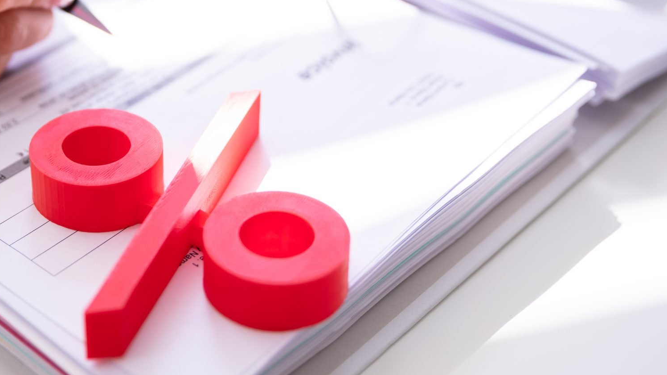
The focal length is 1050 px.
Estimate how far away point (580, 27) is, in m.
0.343
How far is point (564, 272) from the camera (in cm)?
28.5
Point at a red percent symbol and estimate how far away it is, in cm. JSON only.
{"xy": [233, 237], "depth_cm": 25.7}
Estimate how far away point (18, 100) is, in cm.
32.9
